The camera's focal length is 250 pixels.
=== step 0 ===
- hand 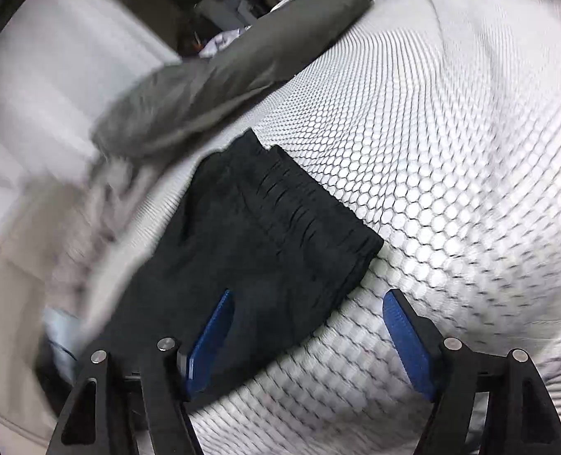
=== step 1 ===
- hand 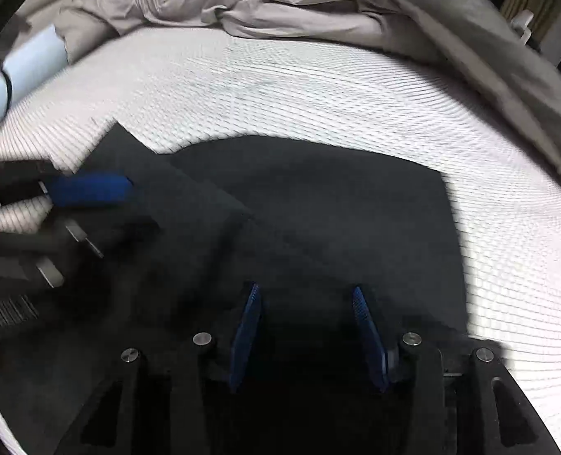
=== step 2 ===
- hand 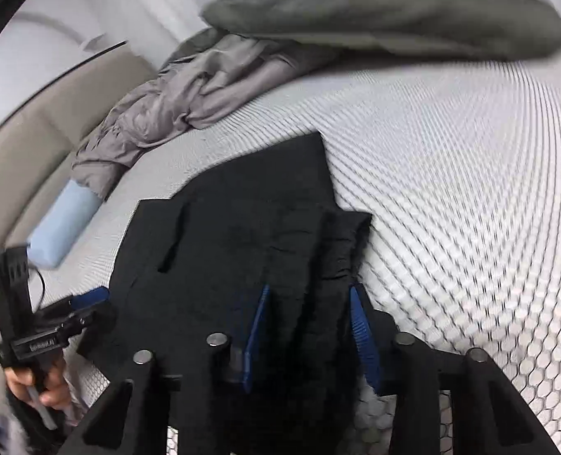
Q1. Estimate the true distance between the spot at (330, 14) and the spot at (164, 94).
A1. 57.4 cm

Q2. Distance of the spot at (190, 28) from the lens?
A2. 131.6 cm

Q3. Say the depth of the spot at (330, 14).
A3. 33.5 cm

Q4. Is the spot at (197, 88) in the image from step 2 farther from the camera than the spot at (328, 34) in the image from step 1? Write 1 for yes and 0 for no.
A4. 1

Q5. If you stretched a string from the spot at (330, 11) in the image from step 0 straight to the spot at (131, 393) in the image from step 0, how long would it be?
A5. 66.9 cm

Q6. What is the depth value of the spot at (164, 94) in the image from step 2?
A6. 66.8 cm

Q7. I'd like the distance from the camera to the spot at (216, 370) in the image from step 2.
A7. 6.5 cm

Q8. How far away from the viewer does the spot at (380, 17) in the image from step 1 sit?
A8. 30.5 cm

